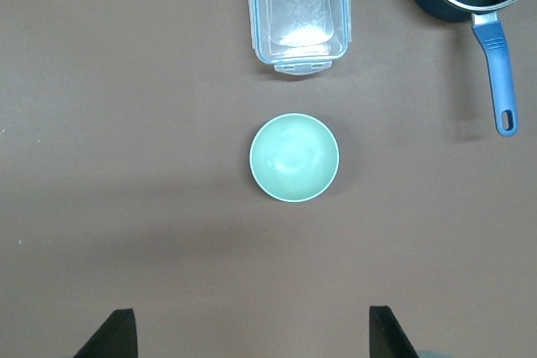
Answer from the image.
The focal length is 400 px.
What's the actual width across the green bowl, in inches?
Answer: 5.5
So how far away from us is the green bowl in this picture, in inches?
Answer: 24.9
